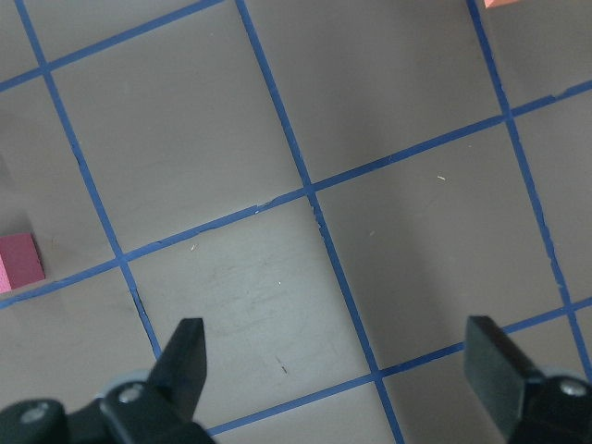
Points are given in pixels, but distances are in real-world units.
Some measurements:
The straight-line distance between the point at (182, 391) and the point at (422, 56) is 48.2 centimeters.
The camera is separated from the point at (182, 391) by 11.3 centimeters.
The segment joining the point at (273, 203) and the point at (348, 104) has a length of 14.3 centimeters.
